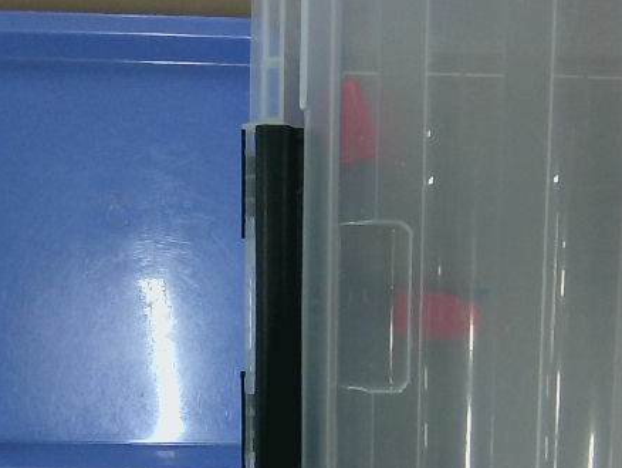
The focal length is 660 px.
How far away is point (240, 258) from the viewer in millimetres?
467

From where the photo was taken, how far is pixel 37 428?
0.491 meters

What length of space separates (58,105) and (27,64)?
36 mm

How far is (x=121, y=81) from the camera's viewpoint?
48.7cm

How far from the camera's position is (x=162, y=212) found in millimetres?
488

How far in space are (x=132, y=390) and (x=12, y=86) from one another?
239mm

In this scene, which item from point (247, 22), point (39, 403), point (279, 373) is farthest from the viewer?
point (39, 403)

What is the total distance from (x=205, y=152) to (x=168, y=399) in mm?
186

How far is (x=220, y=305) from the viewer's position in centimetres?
48.9

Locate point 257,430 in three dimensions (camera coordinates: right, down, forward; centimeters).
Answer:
(-2.6, 9.7, 31.9)

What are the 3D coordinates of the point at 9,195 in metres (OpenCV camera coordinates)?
(-0.221, -0.028, 0.487)

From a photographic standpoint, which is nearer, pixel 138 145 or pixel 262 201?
pixel 262 201

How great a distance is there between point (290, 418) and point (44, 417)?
0.260 metres

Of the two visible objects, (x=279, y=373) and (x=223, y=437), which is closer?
(x=279, y=373)

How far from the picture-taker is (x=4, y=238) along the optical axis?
487mm

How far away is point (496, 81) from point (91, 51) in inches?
11.56

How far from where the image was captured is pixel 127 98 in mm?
487

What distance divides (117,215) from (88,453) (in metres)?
0.178

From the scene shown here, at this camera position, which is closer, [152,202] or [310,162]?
[310,162]

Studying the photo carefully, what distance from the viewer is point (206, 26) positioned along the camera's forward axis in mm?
462

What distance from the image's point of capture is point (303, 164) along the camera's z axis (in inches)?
12.75

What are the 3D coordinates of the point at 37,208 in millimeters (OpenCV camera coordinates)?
(-201, -19, 487)

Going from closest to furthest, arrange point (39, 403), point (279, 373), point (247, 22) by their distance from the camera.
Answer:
point (279, 373) → point (247, 22) → point (39, 403)
